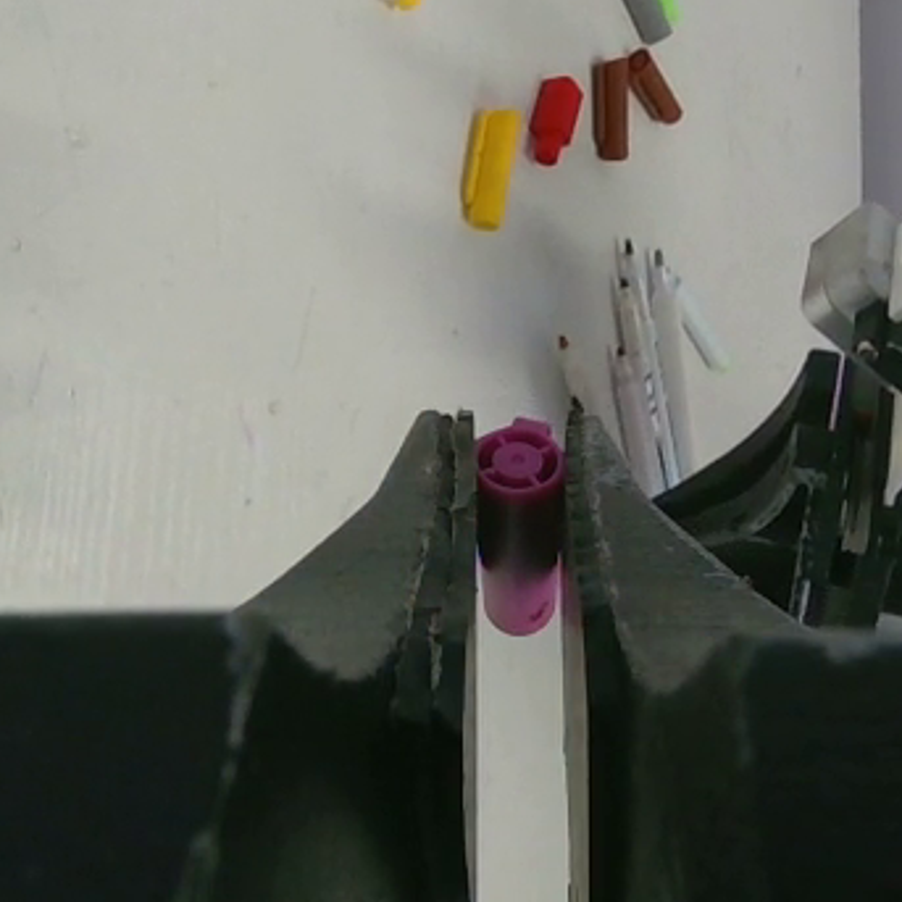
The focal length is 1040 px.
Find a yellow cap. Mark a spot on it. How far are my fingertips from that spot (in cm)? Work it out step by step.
Where the fingertips would meet: pixel (528, 435), depth: about 14.9 cm
Yellow cap: pixel (493, 140), depth: about 33.9 cm
Forward = object depth - fingertip depth = 33.9 - 14.9 = 19.0 cm
Right of the fingertips: about -1.1 cm
Down from the fingertips: about -7.4 cm
Straight-line distance = sqrt(forward^2 + right^2 + down^2) = sqrt(19.0^2 + (-1.1)^2 + (-7.4)^2) = 20.4 cm
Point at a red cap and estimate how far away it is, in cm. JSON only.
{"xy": [558, 95], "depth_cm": 37.5}
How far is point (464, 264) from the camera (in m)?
0.335
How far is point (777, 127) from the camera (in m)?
0.626
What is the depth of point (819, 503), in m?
0.311
